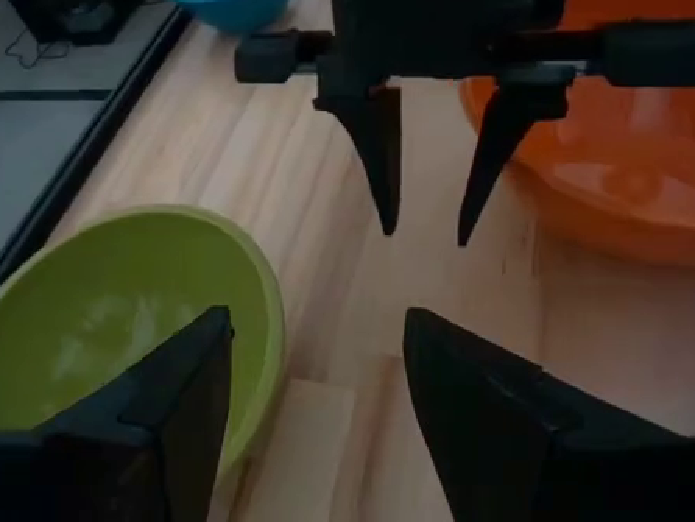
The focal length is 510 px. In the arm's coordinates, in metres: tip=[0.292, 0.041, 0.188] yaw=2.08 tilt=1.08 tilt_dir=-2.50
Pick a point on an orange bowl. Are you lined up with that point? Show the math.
Orange bowl: pixel (644, 176)
Spot straight below the gripper: below the image
Gap right in the image ≈ 0.190 m
Gap up in the image ≈ 0.191 m
Image right, in the arm's axes = (cos(yaw), sin(yaw)) = (cos(2.08), sin(2.08)) = (-0.487, 0.873)
Image up, in the arm's axes = (-sin(yaw), cos(yaw)) = (-0.873, -0.487)
Move = gap right × image right + gap up × image up = 0.190 × (-0.487, 0.873) + 0.191 × (-0.873, -0.487) = (-0.259, 0.073) m
Goal = tip + move = (0.292, 0.041) + (-0.259, 0.073) = (0.033, 0.114) m
Distance to move = √((-0.259)² + 0.073²) = 0.269 m
Lined up (within 0.02 m)? 0.269 ≥ 0.02, so no
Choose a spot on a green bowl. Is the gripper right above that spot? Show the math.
Green bowl: pixel (111, 289)
Spot straight below the gripper: below the image
Gap right in the image ≈ -0.163 m
Gap up in the image ≈ 0.141 m
Image right, in the arm's axes = (cos(yaw), sin(yaw)) = (cos(2.08), sin(2.08)) = (-0.487, 0.873)
Image up, in the arm's axes = (-sin(yaw), cos(yaw)) = (-0.873, -0.487)
Move = gap right × image right + gap up × image up = -0.163 × (-0.487, 0.873) + 0.141 × (-0.873, -0.487) = (-0.044, -0.211) m
Goal = tip + move = (0.292, 0.041) + (-0.044, -0.211) = (0.248, -0.170) m
Distance to move = √((-0.044)² + (-0.211)²) = 0.216 m
Lined up (within 0.02 m)? 0.216 ≥ 0.02, so no
